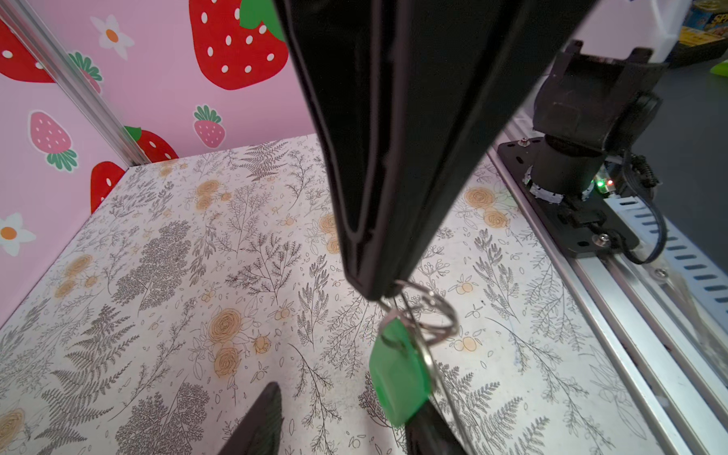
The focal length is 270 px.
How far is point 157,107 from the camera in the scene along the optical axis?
0.557 metres

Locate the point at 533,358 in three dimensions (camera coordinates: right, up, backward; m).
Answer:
(0.149, -0.109, -0.248)

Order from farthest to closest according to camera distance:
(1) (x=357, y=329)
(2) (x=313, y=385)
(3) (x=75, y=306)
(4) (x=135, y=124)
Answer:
(4) (x=135, y=124)
(3) (x=75, y=306)
(1) (x=357, y=329)
(2) (x=313, y=385)

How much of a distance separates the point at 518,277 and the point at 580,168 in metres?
0.132

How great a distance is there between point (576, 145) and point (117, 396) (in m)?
0.541

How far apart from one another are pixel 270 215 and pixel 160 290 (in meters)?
0.174

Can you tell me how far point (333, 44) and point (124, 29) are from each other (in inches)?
25.11

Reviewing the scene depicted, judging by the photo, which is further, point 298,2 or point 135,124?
point 135,124

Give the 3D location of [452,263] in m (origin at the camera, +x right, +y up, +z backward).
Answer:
(0.100, -0.040, -0.319)

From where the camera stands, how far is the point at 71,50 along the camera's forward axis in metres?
0.477

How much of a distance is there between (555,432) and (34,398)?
51.6 cm

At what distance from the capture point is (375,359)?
3.53 inches

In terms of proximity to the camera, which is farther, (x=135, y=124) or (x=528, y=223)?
(x=135, y=124)

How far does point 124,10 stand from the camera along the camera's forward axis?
17.62 inches

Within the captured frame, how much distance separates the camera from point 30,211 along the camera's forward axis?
0.411 meters

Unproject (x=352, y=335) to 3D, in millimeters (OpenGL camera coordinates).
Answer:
(-13, -105, -276)

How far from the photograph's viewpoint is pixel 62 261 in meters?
0.402

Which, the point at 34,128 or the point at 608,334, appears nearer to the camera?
the point at 608,334

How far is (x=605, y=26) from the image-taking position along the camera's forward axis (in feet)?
0.803

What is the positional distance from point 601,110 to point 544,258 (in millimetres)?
139

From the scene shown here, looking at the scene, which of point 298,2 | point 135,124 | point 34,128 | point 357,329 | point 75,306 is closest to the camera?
point 298,2

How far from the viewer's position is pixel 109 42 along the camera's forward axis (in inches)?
18.65

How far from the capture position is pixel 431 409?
0.244 feet
